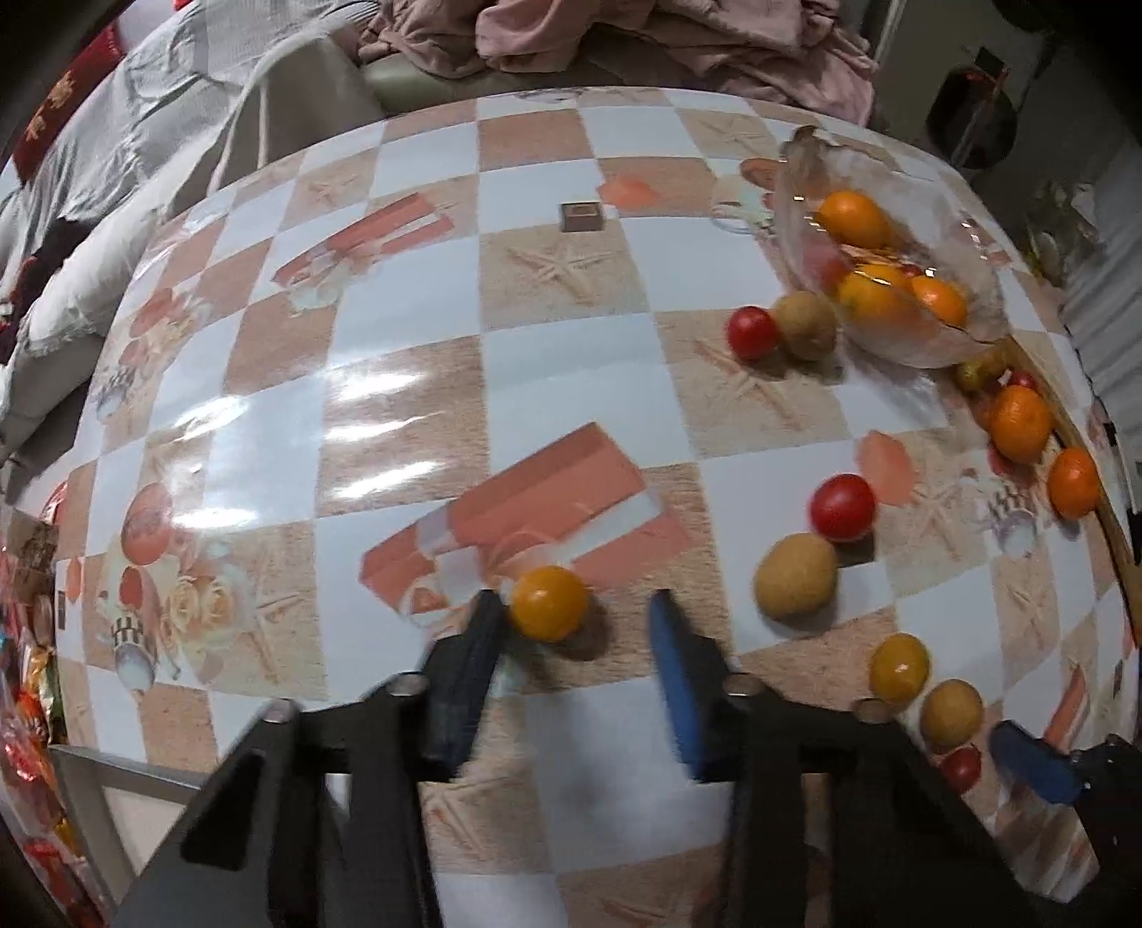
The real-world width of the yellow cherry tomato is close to 2.1 cm.
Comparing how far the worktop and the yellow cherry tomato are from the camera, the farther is the worktop.
